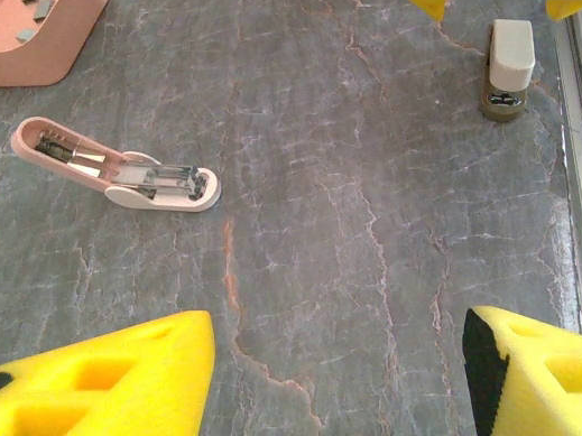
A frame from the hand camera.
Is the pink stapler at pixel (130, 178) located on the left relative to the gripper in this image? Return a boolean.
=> True
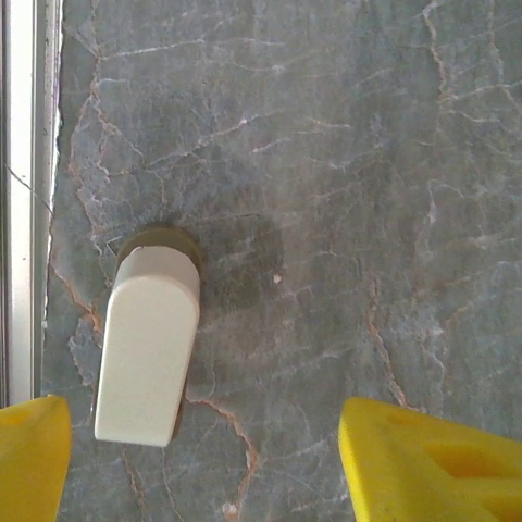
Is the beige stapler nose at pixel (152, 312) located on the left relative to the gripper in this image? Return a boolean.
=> True
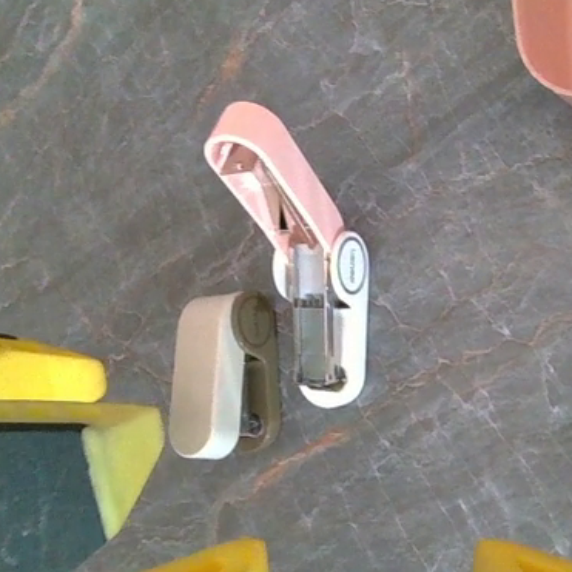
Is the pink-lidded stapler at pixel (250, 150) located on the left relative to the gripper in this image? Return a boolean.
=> True
